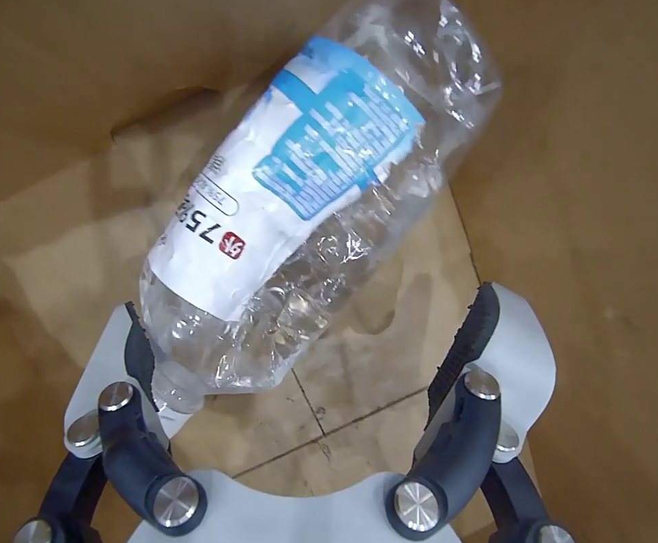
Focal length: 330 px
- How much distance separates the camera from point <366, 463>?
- 0.178 m
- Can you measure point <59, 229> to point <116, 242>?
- 0.024 m
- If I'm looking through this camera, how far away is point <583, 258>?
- 0.104 m
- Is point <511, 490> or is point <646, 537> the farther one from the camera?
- point <646, 537>
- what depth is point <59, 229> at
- 0.134 m
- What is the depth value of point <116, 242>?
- 0.139 m
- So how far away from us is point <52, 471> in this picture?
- 0.130 m
